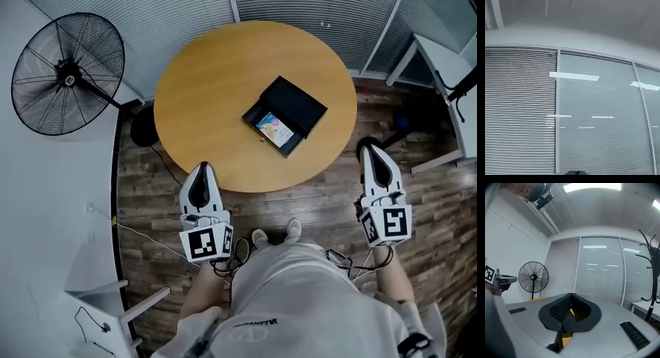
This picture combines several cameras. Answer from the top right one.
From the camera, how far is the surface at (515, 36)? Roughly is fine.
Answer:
about 1.6 meters
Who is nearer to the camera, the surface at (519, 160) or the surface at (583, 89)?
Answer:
the surface at (519, 160)
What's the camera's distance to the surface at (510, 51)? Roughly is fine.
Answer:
about 1.4 meters
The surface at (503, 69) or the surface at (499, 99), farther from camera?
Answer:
the surface at (503, 69)
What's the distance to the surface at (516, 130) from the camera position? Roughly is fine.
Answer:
about 1.0 meters
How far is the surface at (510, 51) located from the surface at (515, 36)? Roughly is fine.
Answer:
about 0.3 meters
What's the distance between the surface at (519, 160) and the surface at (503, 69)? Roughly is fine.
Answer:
about 1.0 meters
